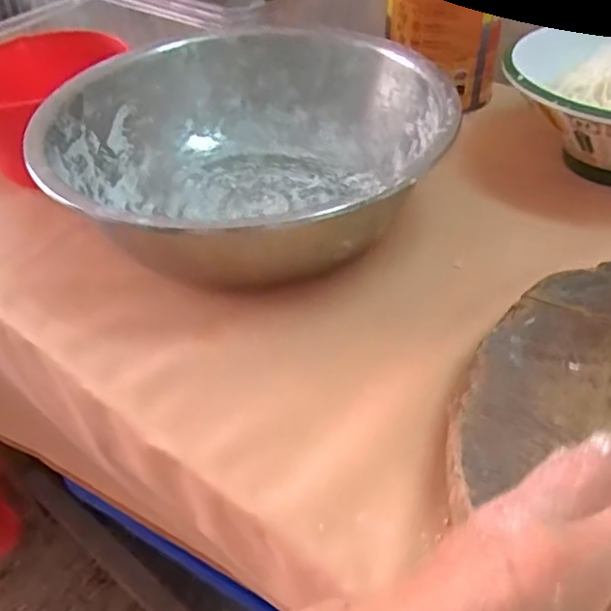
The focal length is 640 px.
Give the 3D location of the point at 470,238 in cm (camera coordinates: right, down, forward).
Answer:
(13.6, -5.6, 53.1)

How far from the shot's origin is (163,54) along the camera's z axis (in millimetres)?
633

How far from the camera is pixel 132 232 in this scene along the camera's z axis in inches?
18.90

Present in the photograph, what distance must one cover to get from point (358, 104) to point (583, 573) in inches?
20.93

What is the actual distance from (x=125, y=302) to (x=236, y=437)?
0.177 metres

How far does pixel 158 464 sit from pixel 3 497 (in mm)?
876

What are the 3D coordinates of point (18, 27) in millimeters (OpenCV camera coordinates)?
(-312, -303, 699)

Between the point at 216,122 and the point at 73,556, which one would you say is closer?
the point at 216,122

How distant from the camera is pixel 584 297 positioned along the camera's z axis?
1.398 feet

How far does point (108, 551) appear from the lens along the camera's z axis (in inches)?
43.27

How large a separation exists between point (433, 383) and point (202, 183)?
0.336 m

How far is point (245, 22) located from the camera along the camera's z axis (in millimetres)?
690

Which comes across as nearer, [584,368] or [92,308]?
[584,368]

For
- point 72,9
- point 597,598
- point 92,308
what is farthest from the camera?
point 72,9

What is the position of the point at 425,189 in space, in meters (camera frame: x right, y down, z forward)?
(0.105, -0.102, 0.559)

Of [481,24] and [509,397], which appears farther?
[481,24]

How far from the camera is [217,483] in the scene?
1.271 feet

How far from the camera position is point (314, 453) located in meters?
0.399

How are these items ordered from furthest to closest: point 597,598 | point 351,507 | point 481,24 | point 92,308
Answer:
1. point 481,24
2. point 92,308
3. point 351,507
4. point 597,598

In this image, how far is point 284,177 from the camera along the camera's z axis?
63.8cm

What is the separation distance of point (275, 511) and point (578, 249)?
321 mm

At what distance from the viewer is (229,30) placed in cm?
69.0

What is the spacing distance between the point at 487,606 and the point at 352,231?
12.24 inches
